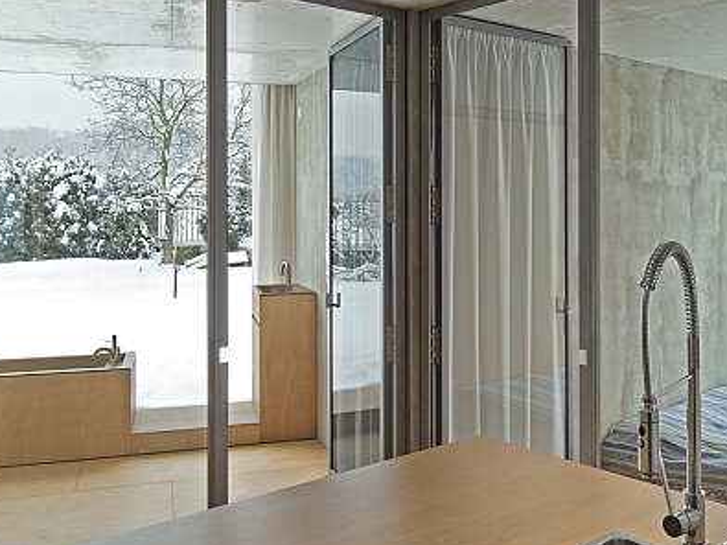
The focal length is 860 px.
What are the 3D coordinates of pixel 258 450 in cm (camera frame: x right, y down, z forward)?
(-60, 105, 510)

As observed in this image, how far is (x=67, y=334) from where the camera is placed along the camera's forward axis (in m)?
5.56

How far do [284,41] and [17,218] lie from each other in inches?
88.5

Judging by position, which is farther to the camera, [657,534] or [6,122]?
[6,122]

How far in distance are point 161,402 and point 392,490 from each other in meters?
4.03

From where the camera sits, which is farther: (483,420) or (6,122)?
(6,122)

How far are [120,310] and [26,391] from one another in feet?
2.42

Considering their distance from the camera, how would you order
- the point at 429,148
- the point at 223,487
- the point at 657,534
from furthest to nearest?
the point at 429,148 > the point at 223,487 > the point at 657,534

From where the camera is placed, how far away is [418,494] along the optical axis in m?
1.88

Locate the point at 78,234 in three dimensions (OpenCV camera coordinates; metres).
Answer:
(-1.72, -0.22, 5.44)

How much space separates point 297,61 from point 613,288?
1.92 m

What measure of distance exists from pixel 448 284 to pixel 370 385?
0.63 meters

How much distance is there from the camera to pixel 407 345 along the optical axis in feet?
14.0

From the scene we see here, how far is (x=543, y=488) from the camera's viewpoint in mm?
1890

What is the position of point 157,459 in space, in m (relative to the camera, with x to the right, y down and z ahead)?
(-1.24, 1.15, 5.35)

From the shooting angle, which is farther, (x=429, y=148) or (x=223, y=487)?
(x=429, y=148)

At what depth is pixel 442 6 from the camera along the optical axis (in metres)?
4.07

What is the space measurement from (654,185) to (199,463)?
10.3 feet

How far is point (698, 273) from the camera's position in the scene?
200 inches

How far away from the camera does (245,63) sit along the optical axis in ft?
13.5

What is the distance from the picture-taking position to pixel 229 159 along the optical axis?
3.52 m

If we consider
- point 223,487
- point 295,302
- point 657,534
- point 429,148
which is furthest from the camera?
point 295,302

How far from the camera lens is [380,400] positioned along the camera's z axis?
4.24 m
